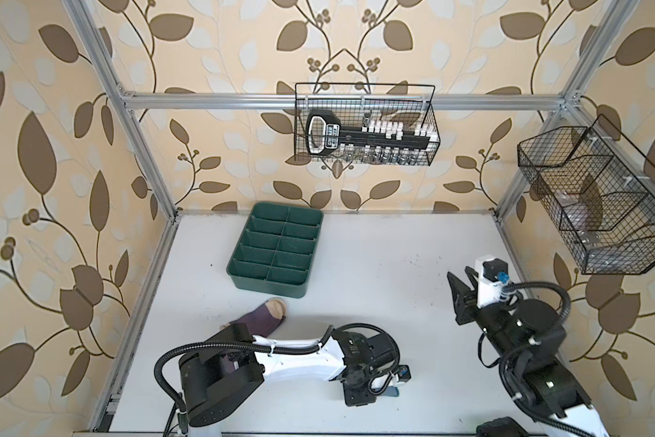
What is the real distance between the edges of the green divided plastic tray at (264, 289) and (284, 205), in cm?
31.1
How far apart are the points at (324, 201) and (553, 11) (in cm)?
77.1
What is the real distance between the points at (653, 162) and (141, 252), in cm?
124.4
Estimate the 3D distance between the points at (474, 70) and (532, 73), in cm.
15.2
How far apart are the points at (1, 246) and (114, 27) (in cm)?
56.6
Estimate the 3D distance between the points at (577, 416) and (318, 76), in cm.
87.4
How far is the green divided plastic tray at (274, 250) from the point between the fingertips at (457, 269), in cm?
52.8
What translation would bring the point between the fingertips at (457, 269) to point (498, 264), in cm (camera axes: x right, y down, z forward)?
1.5, -1.7, -12.9
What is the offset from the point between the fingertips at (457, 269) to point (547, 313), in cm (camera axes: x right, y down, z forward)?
5.6, 5.4, -19.1
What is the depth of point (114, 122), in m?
0.94
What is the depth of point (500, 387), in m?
0.55
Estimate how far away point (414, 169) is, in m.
1.13
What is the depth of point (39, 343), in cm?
68.7
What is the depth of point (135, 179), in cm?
105.1
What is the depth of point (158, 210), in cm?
120.8
